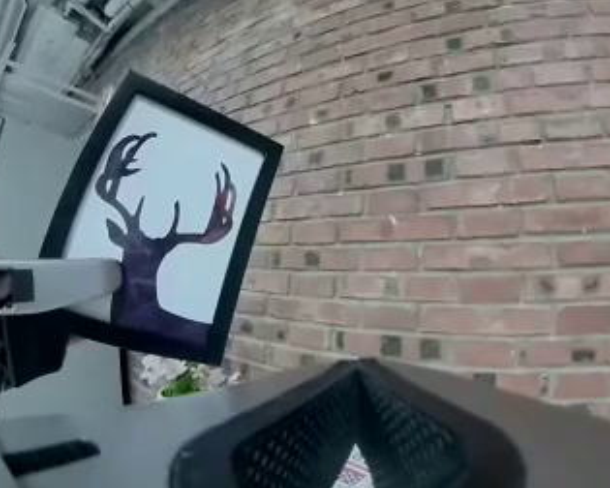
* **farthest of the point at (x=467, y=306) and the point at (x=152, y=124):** The point at (x=467, y=306)
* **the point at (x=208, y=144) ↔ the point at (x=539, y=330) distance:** 0.56m
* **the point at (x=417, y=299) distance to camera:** 0.53m
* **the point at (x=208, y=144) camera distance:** 0.23m
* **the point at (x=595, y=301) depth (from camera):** 0.35m
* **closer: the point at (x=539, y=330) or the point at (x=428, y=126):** The point at (x=539, y=330)
